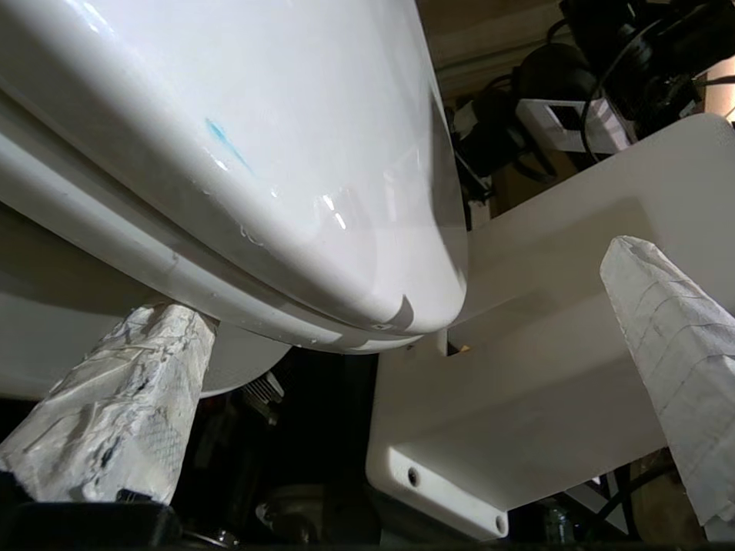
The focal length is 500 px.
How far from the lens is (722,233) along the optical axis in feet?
0.723

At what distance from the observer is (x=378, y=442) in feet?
0.977

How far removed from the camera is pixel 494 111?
546 mm

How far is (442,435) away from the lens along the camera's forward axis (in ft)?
0.909

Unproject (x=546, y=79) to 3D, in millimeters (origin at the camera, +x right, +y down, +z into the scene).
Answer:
(180, -196, 495)

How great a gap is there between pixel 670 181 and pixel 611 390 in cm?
11.2

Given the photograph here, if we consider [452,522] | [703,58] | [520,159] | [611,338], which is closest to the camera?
[611,338]

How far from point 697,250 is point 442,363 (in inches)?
5.70

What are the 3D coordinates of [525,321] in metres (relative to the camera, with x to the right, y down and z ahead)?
(0.093, 0.027, 0.290)

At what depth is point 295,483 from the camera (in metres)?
0.372

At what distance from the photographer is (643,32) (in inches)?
17.40

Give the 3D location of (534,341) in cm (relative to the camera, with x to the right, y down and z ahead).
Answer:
(8.9, 3.5, 26.2)

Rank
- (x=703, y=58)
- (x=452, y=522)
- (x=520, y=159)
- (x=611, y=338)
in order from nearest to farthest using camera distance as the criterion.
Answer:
(x=611, y=338) < (x=452, y=522) < (x=703, y=58) < (x=520, y=159)

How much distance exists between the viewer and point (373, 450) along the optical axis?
296 mm

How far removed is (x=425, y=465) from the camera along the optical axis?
0.980 ft

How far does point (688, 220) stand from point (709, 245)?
0.019 m

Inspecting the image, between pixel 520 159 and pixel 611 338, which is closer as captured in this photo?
pixel 611 338

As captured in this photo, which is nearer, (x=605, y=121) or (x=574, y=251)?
(x=574, y=251)

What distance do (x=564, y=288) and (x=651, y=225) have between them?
0.055m

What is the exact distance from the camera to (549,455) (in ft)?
0.932

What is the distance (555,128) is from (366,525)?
41.8 centimetres

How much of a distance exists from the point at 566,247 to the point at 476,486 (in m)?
0.161
